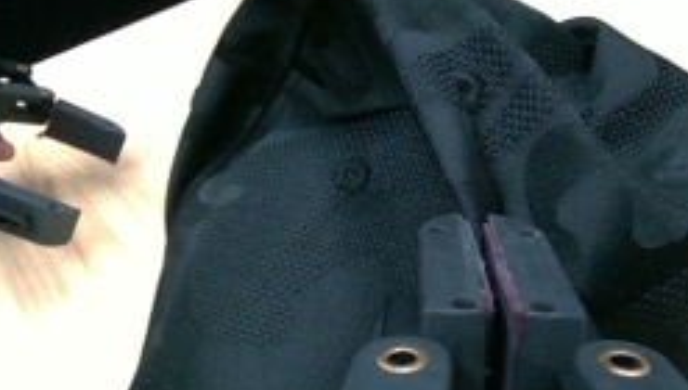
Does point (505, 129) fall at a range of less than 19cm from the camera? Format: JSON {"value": true}
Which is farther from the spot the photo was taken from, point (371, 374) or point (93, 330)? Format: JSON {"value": "point (93, 330)"}
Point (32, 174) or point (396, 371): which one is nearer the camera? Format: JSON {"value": "point (396, 371)"}
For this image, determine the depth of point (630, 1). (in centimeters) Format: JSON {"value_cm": 42.1}
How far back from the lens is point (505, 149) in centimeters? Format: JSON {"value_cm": 12.7}
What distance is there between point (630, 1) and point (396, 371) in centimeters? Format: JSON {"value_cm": 43.5}
